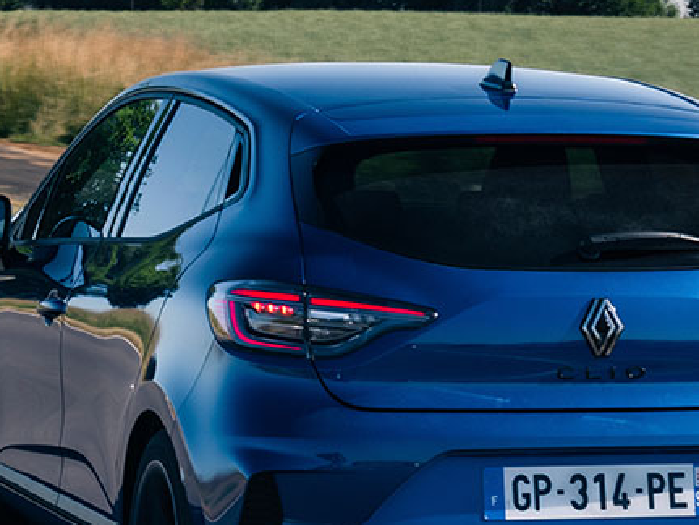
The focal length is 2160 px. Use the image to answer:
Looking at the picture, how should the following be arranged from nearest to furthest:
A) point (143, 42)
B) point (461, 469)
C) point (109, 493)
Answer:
1. point (461, 469)
2. point (109, 493)
3. point (143, 42)

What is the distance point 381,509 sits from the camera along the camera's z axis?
187 inches

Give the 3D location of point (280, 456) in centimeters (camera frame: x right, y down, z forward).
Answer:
(-15, 43, 478)

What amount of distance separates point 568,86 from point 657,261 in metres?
0.93

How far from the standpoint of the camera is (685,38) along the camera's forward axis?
259 feet

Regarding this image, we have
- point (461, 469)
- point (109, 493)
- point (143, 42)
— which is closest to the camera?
point (461, 469)

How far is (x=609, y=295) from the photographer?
4.88 m

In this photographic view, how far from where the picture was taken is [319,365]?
4.81m

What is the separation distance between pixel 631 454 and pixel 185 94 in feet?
6.09

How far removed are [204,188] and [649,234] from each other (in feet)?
3.91

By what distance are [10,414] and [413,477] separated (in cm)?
229

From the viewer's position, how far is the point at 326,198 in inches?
198

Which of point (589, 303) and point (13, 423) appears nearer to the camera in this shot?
point (589, 303)

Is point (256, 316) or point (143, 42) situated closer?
point (256, 316)

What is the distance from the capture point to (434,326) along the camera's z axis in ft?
15.7

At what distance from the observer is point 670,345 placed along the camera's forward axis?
4872 millimetres

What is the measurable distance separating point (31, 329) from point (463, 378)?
6.86 feet

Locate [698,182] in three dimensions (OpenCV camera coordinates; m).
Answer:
(0.84, -0.19, 5.20)

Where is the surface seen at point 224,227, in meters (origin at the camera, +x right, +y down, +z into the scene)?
(-0.30, -0.08, 5.22)

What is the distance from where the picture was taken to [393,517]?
4755mm

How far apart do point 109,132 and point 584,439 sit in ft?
7.66

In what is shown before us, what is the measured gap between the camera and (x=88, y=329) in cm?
590
